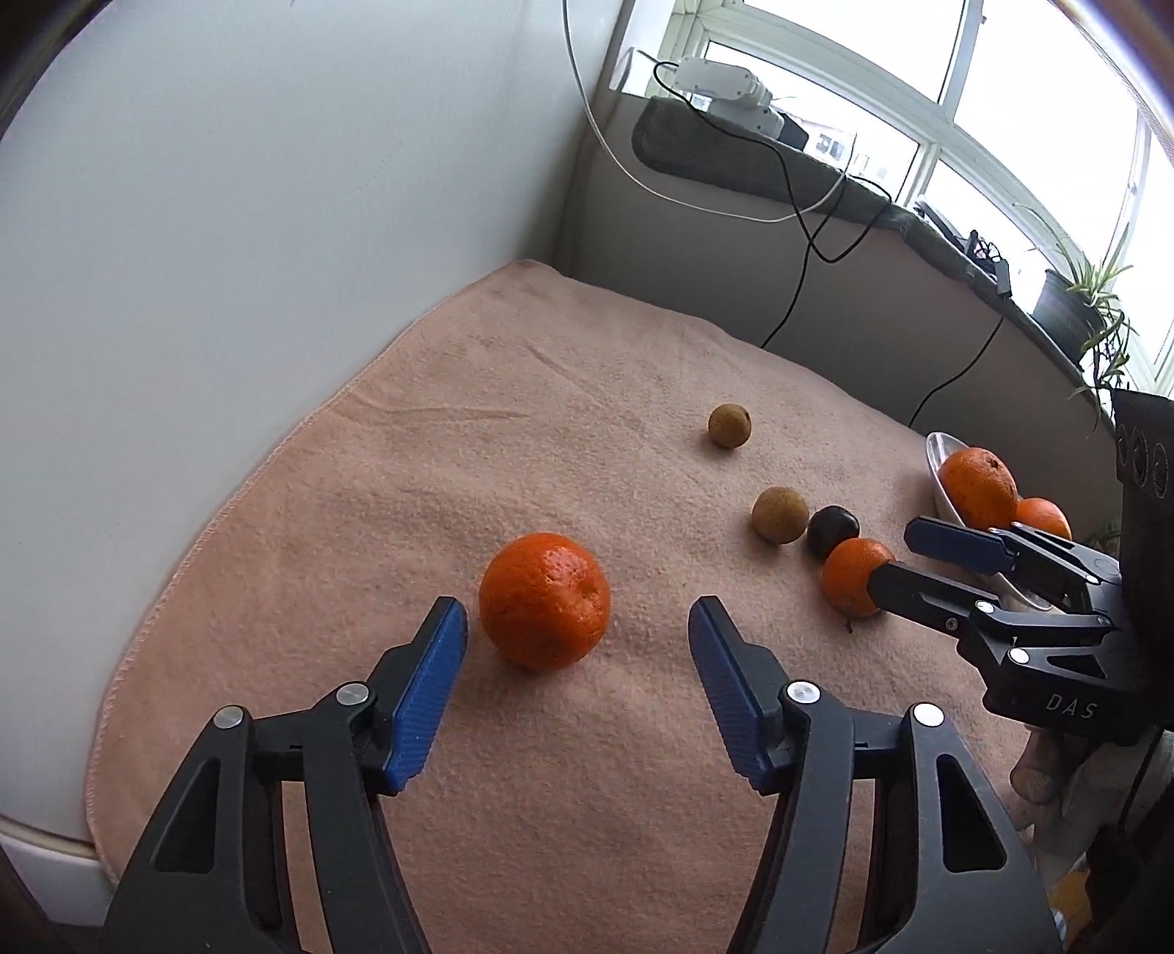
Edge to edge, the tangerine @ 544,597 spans 38 millimetres.
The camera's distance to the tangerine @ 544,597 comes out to 117 millimetres.
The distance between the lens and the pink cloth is 103 millimetres.
